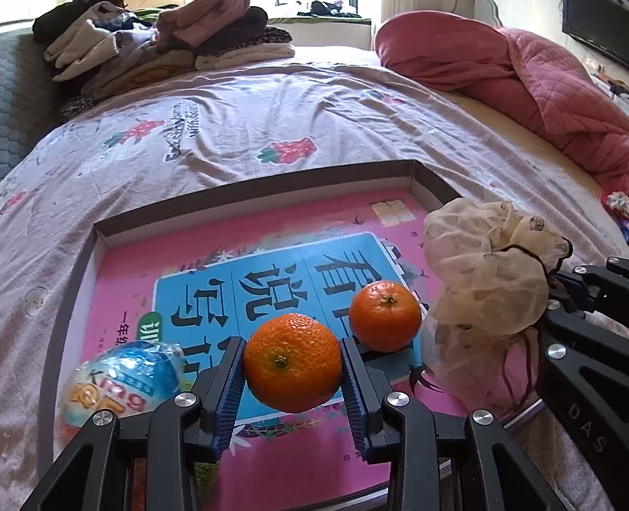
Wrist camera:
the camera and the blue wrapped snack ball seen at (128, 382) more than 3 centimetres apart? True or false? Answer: True.
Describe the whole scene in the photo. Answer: A shallow grey-edged box with a pink and blue printed base sits on a bed with a pale, strawberry-patterned sheet. In it are two tangerines, a blue wrapped item and a sheer cream pouch, with black robot gripper parts reaching in from the bottom and right. Folded clothes are piled at the back left and a pink quilt lies at the back right.
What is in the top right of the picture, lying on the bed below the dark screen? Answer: A pink quilted blanket
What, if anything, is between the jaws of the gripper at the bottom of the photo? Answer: An orange tangerine is between the tips of the gripper's jaws.
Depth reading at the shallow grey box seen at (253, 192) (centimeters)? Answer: 23.2
